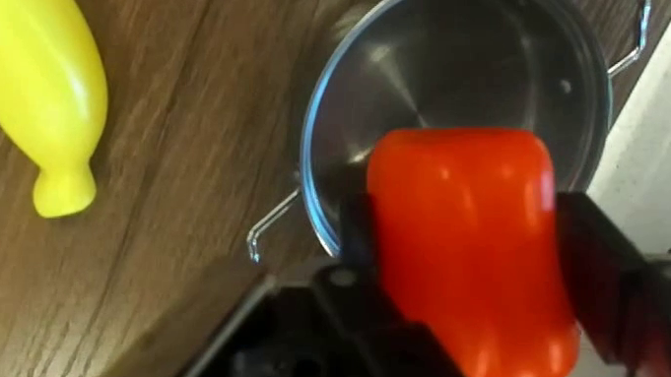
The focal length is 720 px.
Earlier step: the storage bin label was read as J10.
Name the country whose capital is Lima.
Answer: Peru
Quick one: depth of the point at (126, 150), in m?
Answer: 0.211 meters
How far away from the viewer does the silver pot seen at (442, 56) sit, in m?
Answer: 0.222 meters
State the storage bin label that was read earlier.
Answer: J10
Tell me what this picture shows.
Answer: A gripper holds a glossy red-orange object over a metal pot, with a yellow object lying nearby on a brown wood-look surface.
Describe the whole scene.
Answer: A dark gripper holds a smooth red-orange object in front of a shiny metal pot with wire handles. The pot sits on a brown wood-grain surface, and a glossy yellow object with a narrowed end lies to the left. A pale surface is visible along the right side.
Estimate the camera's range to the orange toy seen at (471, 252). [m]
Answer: 0.149 meters
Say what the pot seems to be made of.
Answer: The pot seems to be made of shiny metal.
